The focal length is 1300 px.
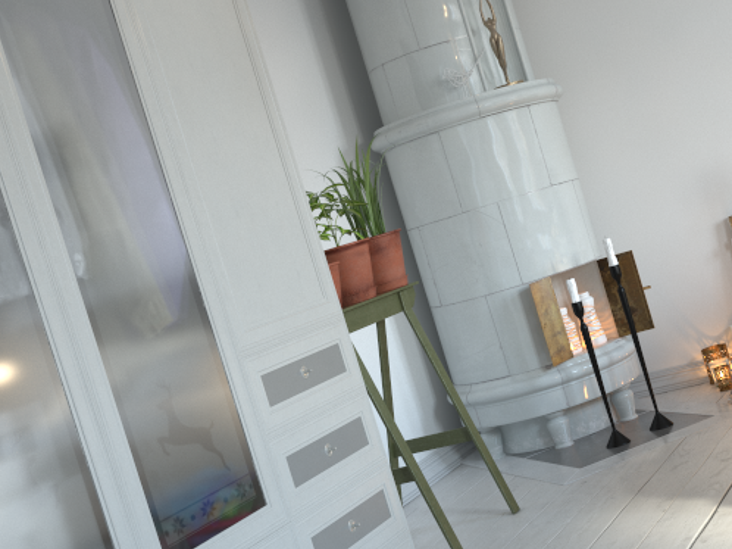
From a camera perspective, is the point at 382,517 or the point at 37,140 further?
the point at 37,140

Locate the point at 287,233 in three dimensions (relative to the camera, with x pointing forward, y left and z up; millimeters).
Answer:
(3190, 187, 100)

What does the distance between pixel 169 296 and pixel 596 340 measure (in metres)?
1.94

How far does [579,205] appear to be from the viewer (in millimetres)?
4926

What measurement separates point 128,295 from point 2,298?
314 millimetres

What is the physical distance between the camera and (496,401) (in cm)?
482

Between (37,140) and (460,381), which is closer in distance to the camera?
(37,140)

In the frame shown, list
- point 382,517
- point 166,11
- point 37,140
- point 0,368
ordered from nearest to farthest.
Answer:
point 166,11, point 382,517, point 0,368, point 37,140

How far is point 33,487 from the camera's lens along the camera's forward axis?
3414mm

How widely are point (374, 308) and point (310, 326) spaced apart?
795mm

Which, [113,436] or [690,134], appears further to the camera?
[690,134]

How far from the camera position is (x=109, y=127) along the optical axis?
3.79 m

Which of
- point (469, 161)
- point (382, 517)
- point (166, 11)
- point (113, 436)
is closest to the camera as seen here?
point (113, 436)

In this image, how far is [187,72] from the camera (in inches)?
118

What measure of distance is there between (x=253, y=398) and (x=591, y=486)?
61.6 inches

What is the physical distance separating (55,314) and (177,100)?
689 millimetres

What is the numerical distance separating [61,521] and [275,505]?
0.65 meters

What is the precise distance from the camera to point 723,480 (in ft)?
11.8

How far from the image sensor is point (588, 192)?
5355 mm

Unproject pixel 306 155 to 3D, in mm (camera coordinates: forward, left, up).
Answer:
(4843, 215, 438)

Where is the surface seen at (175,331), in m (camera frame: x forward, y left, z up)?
(3.59, 0.51, -0.15)

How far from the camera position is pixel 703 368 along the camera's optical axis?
523 centimetres

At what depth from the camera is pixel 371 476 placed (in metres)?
3.23
